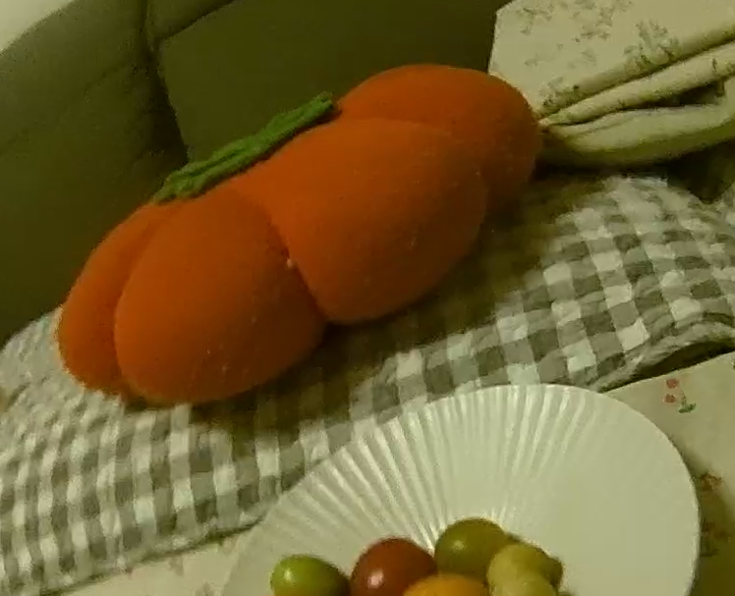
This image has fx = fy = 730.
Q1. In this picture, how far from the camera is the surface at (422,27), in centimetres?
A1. That's 80.8 cm.

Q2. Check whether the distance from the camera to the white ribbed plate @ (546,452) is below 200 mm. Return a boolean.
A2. false

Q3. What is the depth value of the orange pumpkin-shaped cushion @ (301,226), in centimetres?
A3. I'd estimate 40.1 cm.

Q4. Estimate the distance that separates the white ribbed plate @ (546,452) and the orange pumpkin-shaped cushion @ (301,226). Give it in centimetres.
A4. About 18.0 cm, straight-line.

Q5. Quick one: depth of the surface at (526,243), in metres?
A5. The surface at (526,243) sits about 0.457 m away.

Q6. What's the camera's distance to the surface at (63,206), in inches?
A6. Roughly 37.9 in from the viewpoint.

